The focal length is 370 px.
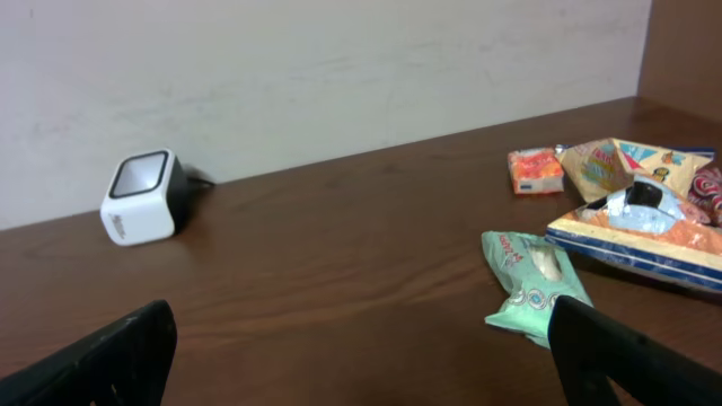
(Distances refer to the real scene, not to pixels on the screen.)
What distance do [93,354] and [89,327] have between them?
38.6cm

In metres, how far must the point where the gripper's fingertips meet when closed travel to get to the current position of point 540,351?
0.22

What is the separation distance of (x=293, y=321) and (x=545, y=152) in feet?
1.16

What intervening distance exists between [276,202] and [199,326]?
22.1 cm

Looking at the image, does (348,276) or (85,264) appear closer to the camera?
(348,276)

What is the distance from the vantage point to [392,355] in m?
0.28

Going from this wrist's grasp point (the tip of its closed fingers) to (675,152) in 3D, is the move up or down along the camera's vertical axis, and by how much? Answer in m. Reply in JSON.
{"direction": "up", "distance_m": 0.083}

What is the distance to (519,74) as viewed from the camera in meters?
0.59

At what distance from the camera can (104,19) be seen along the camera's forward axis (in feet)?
1.59

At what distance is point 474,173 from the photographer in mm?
500

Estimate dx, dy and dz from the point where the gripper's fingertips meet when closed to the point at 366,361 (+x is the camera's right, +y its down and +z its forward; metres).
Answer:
(0.007, 0.088, 0.185)

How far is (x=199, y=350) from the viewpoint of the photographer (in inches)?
12.49

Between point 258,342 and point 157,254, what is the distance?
0.23 meters

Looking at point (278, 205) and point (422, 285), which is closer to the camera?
point (422, 285)

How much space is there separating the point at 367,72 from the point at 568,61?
333mm

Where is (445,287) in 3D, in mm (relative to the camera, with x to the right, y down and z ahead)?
(79, 78, 331)

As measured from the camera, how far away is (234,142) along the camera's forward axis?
58.6cm

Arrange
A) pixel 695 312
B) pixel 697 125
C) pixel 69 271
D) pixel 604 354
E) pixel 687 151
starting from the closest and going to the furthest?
pixel 604 354
pixel 695 312
pixel 687 151
pixel 69 271
pixel 697 125

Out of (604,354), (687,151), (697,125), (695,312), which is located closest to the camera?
(604,354)

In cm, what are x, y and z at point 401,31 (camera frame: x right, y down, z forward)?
(6.4, -25.0, 53.6)

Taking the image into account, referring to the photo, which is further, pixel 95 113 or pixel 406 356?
pixel 95 113

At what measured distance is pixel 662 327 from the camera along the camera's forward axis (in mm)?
260

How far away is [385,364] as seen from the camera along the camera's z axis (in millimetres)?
274

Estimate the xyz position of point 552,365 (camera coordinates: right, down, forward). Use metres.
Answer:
(0.134, 0.114, 0.250)

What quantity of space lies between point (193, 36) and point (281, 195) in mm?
253

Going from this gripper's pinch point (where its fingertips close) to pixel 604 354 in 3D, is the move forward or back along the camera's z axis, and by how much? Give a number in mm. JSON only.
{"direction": "back", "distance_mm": 19}

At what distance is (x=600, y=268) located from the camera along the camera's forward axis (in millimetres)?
317
